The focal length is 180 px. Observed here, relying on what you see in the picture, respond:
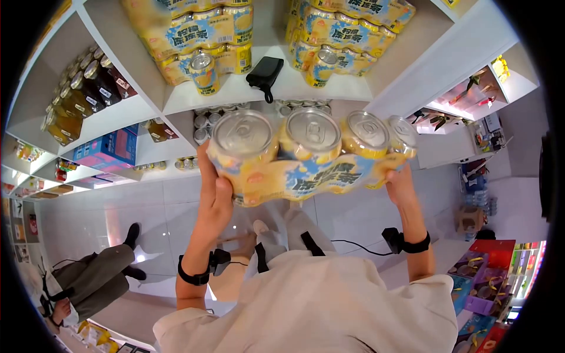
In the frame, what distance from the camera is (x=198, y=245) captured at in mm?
218

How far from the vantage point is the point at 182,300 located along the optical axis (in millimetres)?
265

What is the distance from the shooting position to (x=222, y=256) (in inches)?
11.98

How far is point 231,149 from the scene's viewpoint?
0.470 feet

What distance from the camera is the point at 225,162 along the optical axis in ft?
0.475

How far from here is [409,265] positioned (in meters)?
0.286

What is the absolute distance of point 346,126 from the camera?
17.6 cm

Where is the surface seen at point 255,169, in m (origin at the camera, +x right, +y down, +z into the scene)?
(-0.019, -0.007, 0.152)

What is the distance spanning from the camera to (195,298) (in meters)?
0.280

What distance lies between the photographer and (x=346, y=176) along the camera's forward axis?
8.00 inches

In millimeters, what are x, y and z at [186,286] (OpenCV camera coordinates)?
(-176, 211, 271)

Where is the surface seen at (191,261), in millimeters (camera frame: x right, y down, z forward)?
(-134, 131, 237)

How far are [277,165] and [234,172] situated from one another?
3.8cm
